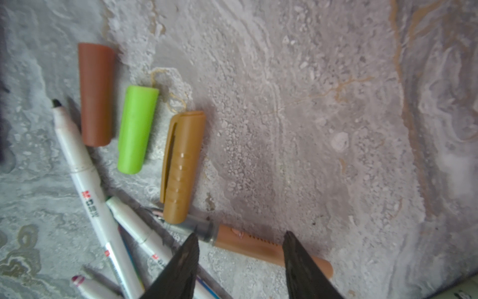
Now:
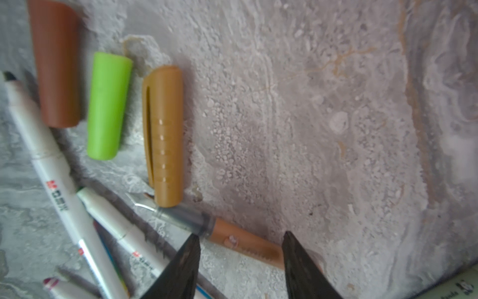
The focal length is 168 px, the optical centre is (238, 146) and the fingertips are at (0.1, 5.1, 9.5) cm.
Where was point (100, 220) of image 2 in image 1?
[125, 226]
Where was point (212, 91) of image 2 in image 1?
[226, 114]
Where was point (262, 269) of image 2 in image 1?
[268, 274]
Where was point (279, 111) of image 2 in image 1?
[286, 131]
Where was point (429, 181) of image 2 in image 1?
[426, 195]
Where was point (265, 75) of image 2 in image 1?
[273, 100]
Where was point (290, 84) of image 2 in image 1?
[296, 108]
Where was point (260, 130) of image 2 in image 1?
[268, 148]
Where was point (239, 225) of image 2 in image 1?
[247, 233]
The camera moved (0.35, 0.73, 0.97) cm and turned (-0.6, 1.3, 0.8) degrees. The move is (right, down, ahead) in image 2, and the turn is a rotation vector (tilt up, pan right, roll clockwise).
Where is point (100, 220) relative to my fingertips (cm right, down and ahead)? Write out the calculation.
Match in image 1: (125, 226)
Lens distortion: small
Without the rotation = (125, 226) rotated by (0.6, -1.3, -0.8) degrees = (121, 227)
Parallax in x = 121 − 100 = 21 px
Pixels from centre = 121 − 238 = -117 px
Depth = (focal length × move right − pixels from centre × move ahead) / parallax = (168 × 0.35 − (-117) × 0.97) / 21 = (58.8 − (-113.49)) / 21 = 172.29 / 21 = 8.2 cm
Right of the camera ≈ -6.8 cm
Down from the camera ≈ 3.4 cm
From the fingertips = (right, down, depth) − fingertips = (-6.8, 3.4, 8.2) − (0.1, 5.1, 9.5) = (-6.9, -1.7, -1.3) cm
Between the fingers? no
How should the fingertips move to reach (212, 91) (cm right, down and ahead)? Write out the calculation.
Match in image 1: (226, 114)
Lens distortion: small
Without the rotation = (226, 114) rotated by (0.6, -1.3, -0.8) degrees = (222, 112)
Parallax in y = 112 − 91 = 21 px
Pixels from centre = 112 − 146 = -34 px
Depth = (focal length × move down − pixels from centre × move ahead) / parallax = (168 × 0.73 − (-34) × 0.97) / 21 = (122.64 − (-32.98)) / 21 = 155.62 / 21 = 7.4 cm
Right of the camera = (x − centre x) × depth / focal length = (212 − 238) × 7.4 / 168 = -1.1 cm
Down from the camera = (y − centre y) × depth / focal length = (91 − 146) × 7.4 / 168 = -2.4 cm
From the fingertips = (right, down, depth) − fingertips = (-1.1, -2.4, 7.4) − (0.1, 5.1, 9.5) = (-1.2, -7.5, -2.1) cm
Between the fingers? no
